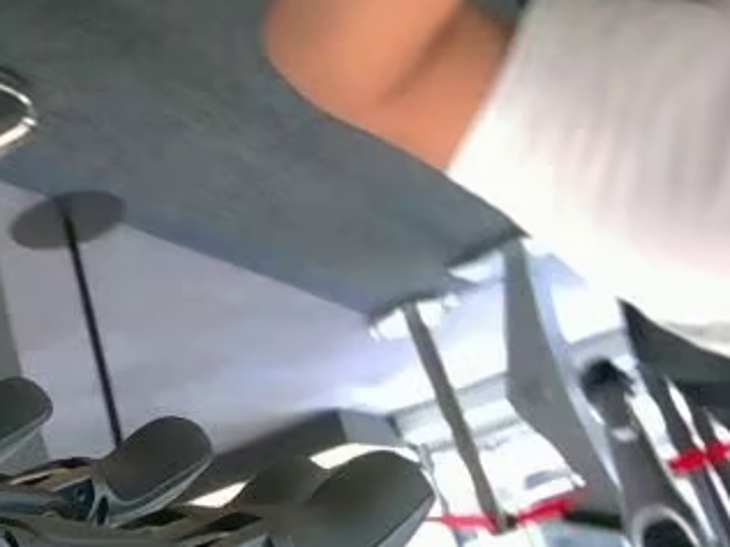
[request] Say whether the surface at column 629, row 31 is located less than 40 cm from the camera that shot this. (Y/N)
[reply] N
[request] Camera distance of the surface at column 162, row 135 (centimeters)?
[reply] The surface at column 162, row 135 sits about 200.4 cm away.
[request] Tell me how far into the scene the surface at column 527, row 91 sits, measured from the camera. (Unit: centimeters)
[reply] About 58.9 cm from the camera.
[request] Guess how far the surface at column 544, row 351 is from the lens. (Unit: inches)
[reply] 124.1 in.
